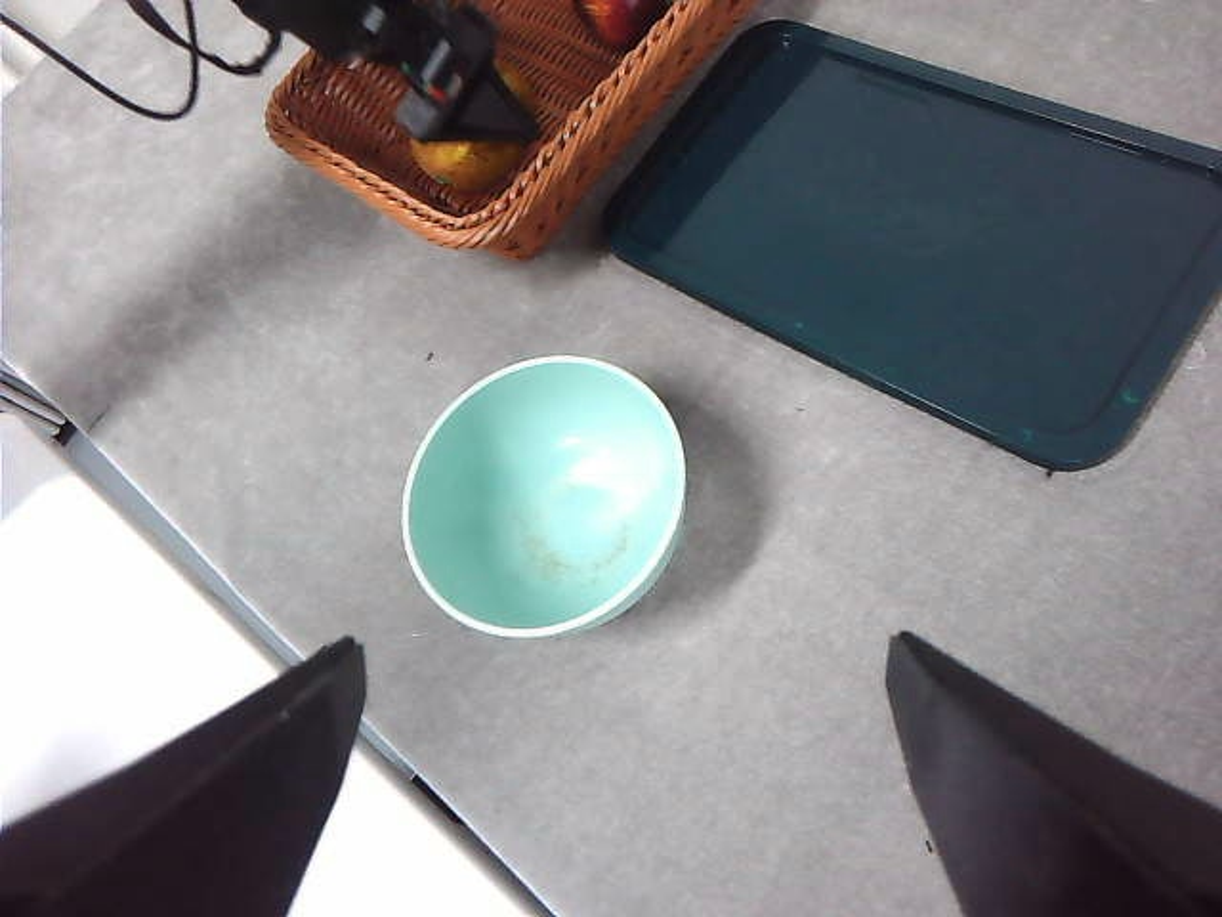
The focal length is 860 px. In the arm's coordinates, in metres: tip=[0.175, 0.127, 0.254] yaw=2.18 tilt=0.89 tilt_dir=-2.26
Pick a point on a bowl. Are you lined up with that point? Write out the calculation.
Bowl: at (545, 497)
Going straight down, the gripper lands at: (816, 813)
Gap right in the picture: about -0.110 m
Gap up in the picture: about 0.135 m
Picture right, in the arm's axes = (cos(yaw), sin(yaw)) = (cos(2.18), sin(2.18)) = (-0.572, 0.820)
Picture up, in the arm's axes = (-sin(yaw), cos(yaw)) = (-0.820, -0.572)
Move = gap right * picture right + gap up * picture up = -0.110 * (-0.572, 0.820) + 0.135 * (-0.820, -0.572) = (-0.048, -0.167) m
Target = tip + move = (0.175, 0.127) + (-0.048, -0.167) = (0.127, -0.040) m
Distance to move = sqrt((-0.048)^2 + (-0.167)^2) = 0.174 m
Lined up (within 0.02 m)? 0.174 >= 0.02, so no
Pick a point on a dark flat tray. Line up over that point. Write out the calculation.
Dark flat tray: at (917, 230)
Going straight down, the gripper lands at: (816, 813)
Gap right in the picture: about 0.070 m
Gap up in the picture: about 0.249 m
Picture right, in the arm's axes = (cos(yaw), sin(yaw)) = (cos(2.18), sin(2.18)) = (-0.572, 0.820)
Picture up, in the arm's axes = (-sin(yaw), cos(yaw)) = (-0.820, -0.572)
Move = gap right * picture right + gap up * picture up = 0.070 * (-0.572, 0.820) + 0.249 * (-0.820, -0.572) = (-0.244, -0.085) m
Target = tip + move = (0.175, 0.127) + (-0.244, -0.085) = (-0.069, 0.042) m
Distance to move = sqrt((-0.244)^2 + (-0.085)^2) = 0.258 m
Already lined up (within 0.02 m)? 0.258 >= 0.02, so no
